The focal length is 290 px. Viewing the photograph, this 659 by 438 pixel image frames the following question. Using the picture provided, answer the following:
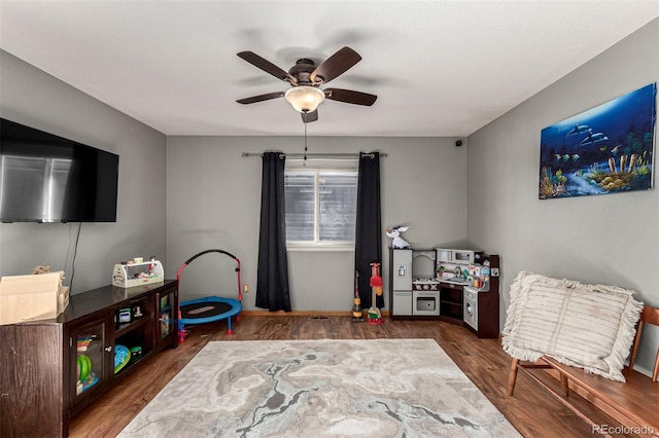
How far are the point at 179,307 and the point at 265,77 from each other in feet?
9.29

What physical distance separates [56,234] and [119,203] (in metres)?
0.82

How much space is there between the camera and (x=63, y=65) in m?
2.24

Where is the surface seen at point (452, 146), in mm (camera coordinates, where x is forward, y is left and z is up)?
(4188, -1763, 1040)

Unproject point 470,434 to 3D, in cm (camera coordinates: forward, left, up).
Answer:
(182, -87, -134)

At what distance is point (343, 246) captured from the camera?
420 centimetres

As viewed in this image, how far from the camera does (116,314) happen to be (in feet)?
7.98

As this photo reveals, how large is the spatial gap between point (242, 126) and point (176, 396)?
9.70ft

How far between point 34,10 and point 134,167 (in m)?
2.00

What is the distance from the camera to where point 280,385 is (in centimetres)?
235

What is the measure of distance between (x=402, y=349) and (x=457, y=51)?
8.89ft

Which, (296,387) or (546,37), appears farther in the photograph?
(296,387)

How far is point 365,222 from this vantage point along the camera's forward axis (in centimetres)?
407

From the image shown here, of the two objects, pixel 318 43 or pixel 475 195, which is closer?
pixel 318 43

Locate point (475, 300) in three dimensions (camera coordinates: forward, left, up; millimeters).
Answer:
(3389, -1689, -949)

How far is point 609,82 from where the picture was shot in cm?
201

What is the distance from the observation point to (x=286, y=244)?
4168mm

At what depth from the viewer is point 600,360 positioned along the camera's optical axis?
1748mm

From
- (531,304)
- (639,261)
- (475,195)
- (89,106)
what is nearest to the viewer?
(639,261)

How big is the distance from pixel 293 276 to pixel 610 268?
3274mm

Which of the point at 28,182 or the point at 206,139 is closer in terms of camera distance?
the point at 28,182

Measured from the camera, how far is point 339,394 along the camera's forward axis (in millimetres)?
2217

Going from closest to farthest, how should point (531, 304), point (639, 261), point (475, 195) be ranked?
point (639, 261) < point (531, 304) < point (475, 195)
